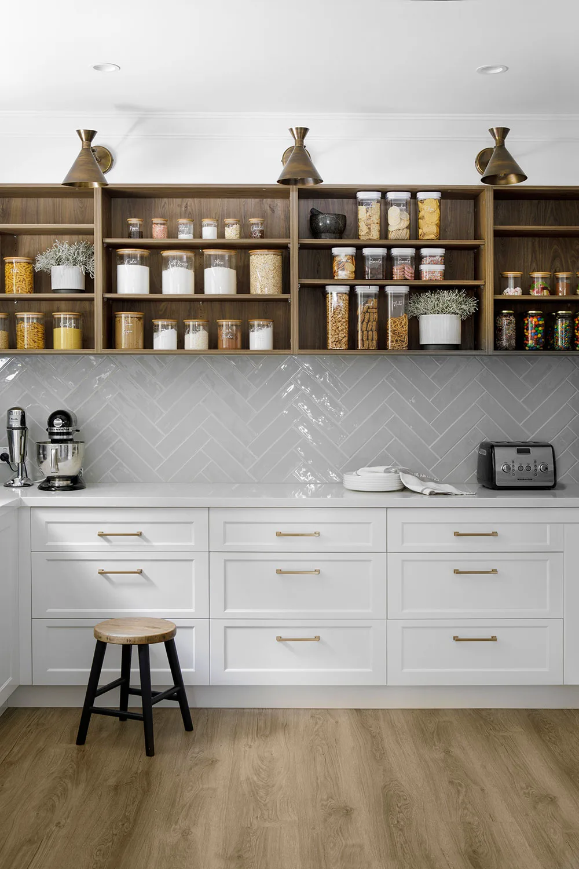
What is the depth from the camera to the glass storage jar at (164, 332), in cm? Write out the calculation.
Edges: (164, 319), (164, 350)
Real size parallel to the image plane ≈ 14.7 cm
Apparent size = 350 - 319 = 31 px
Focal length ≈ 770 px
Distance from the camera = focal length · real size / apparent size = 770 · 14.7 / 31 = 365.1 cm
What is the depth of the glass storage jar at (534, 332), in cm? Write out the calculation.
Edges: (533, 310), (533, 349)
Real size parallel to the image plane ≈ 18.9 cm
Apparent size = 349 - 310 = 39 px
Distance from the camera = focal length · real size / apparent size = 770 · 18.9 / 39 = 373.2 cm
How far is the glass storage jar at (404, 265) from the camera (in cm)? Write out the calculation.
Edges: (402, 247), (402, 279)
Real size parallel to the image plane ≈ 15.2 cm
Apparent size = 279 - 247 = 32 px
Distance from the camera = focal length · real size / apparent size = 770 · 15.2 / 32 = 365.8 cm
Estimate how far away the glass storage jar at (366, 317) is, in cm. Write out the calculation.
Edges: (366, 285), (366, 349)
Real size parallel to the image plane ≈ 30.4 cm
Apparent size = 349 - 285 = 64 px
Distance from the camera = focal length · real size / apparent size = 770 · 30.4 / 64 = 365.8 cm
